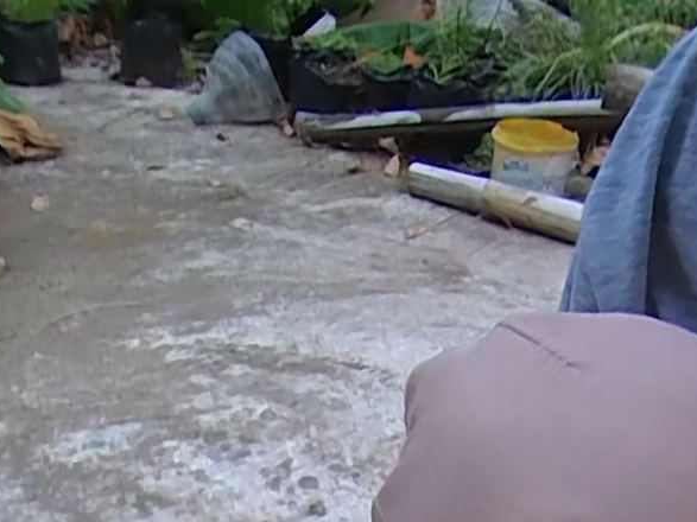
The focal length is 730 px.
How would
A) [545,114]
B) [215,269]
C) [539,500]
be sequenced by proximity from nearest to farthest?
[539,500] → [215,269] → [545,114]

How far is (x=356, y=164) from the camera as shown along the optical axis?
1681 millimetres

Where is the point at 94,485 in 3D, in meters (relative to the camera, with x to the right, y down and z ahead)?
(-0.254, 0.225, 0.721)

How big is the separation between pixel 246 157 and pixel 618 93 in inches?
30.29

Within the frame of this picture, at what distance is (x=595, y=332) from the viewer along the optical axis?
194 mm

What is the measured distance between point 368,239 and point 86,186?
570 millimetres

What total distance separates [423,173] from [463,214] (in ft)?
0.402

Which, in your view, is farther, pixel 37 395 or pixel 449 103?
pixel 449 103

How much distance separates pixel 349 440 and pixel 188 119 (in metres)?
1.228

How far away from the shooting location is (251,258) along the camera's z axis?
3.988 feet

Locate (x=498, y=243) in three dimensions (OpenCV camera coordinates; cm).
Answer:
(27.3, -3.1, 134.2)

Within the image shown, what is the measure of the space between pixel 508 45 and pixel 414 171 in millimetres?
526

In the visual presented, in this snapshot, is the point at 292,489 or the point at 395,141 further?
the point at 395,141

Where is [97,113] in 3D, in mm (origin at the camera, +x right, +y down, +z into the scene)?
(-601, -355, 1732)

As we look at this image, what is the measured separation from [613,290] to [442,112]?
1390mm

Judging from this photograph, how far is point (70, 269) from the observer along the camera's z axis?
1105mm

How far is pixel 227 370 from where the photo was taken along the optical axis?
3.021ft

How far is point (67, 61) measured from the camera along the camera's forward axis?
1888 mm

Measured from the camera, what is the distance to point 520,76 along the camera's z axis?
176.0cm

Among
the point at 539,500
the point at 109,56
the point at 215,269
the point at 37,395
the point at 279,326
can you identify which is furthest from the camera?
the point at 109,56

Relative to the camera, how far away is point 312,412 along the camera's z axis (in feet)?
2.836

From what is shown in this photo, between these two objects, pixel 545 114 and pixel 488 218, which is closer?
pixel 488 218

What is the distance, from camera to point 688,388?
0.166 meters
